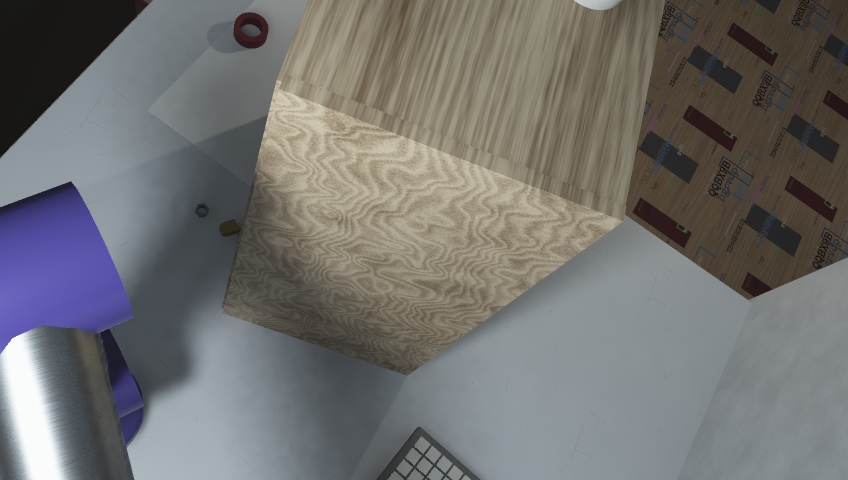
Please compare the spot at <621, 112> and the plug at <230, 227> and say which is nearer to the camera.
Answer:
the spot at <621, 112>
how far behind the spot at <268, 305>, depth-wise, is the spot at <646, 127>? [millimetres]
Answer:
1269mm
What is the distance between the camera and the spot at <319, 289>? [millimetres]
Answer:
946mm
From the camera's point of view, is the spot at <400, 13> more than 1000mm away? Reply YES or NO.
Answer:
NO
